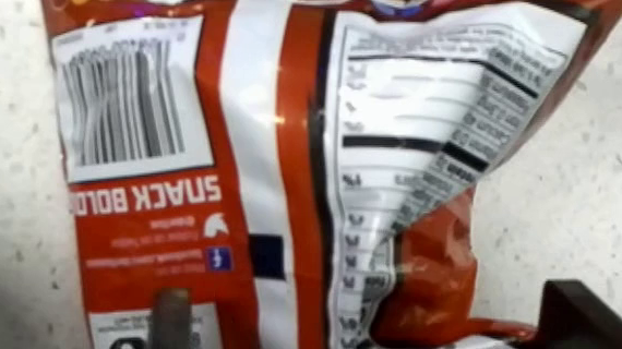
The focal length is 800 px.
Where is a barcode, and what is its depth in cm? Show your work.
Location: (119, 84)
Edges: (114, 43), (130, 160)
Apparent span = sqrt((130 - 114)**2 + (160 - 43)**2) = 118 px
Actual span ~ 2.6 cm
Distance = focal length * actual span / apparent span = 800 * 2.6 / 118 = 17.6 cm
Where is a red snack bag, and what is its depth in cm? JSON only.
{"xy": [294, 109], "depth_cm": 15.3}
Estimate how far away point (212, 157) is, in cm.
16.7
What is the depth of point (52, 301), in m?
0.205
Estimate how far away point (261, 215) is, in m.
0.163
